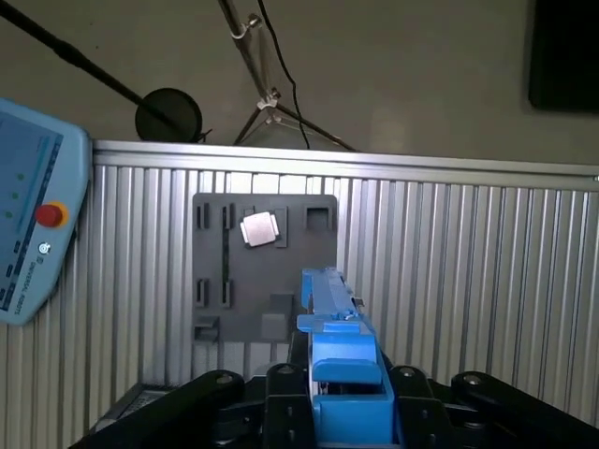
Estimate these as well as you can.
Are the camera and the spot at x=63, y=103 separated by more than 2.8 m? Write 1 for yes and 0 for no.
0
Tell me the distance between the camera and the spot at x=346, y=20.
1.32 m.
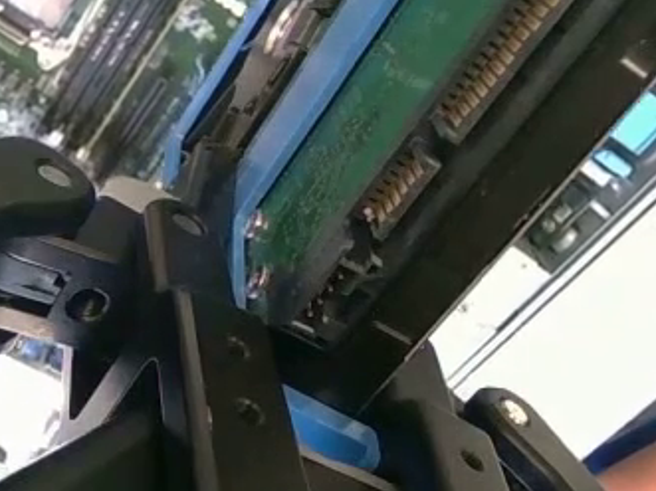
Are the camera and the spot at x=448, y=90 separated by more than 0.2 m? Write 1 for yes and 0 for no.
0
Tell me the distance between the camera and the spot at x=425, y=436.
0.10 m.
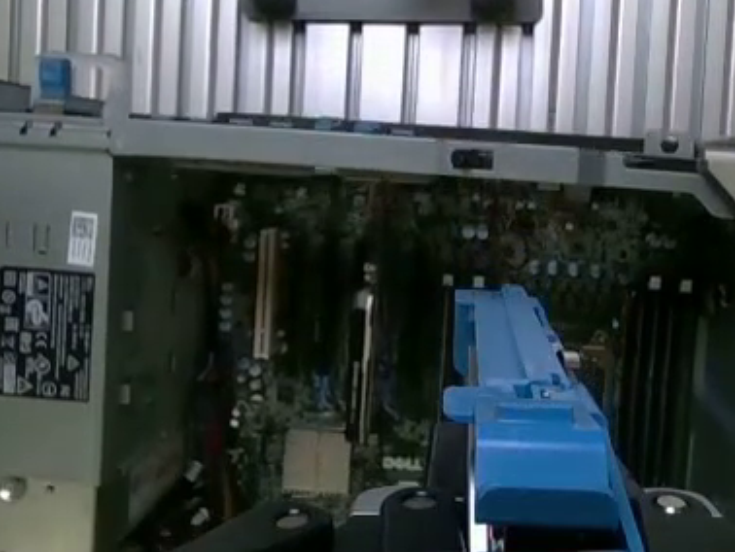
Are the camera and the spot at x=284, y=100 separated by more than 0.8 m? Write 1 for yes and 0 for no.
0
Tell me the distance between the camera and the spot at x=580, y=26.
0.51 m.
